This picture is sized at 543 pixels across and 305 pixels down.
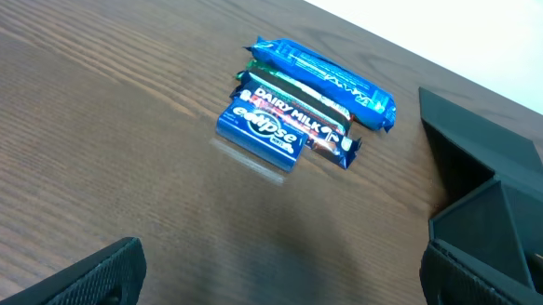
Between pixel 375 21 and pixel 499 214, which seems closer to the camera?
pixel 499 214

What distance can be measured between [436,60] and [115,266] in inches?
23.78

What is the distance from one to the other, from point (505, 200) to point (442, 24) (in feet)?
1.30

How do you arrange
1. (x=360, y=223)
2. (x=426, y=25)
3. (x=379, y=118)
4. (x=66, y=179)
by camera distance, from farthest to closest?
1. (x=426, y=25)
2. (x=379, y=118)
3. (x=360, y=223)
4. (x=66, y=179)

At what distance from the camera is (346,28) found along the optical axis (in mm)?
505

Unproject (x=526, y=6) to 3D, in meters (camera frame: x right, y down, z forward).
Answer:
(0.398, -0.229, 0.451)

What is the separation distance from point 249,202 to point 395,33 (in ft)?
1.48

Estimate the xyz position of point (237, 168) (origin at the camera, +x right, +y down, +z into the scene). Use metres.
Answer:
(-0.029, 0.014, 0.264)

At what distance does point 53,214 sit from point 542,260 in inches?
15.86

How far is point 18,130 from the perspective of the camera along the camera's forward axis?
225 millimetres

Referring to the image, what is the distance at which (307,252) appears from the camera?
23.6 centimetres

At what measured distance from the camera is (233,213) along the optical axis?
0.24m

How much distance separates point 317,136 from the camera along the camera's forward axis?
0.973ft

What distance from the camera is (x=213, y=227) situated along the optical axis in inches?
8.91

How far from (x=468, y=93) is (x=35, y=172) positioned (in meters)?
0.58

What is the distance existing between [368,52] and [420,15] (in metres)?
0.13

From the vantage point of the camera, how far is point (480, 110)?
47.4 cm

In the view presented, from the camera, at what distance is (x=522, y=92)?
53.2 centimetres

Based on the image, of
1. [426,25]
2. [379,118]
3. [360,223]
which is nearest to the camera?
[360,223]

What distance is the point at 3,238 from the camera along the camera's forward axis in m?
0.18

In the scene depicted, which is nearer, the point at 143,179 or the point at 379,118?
the point at 143,179

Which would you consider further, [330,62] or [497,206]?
[330,62]

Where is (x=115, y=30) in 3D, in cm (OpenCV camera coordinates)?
(-16.6, -13.1, 32.3)
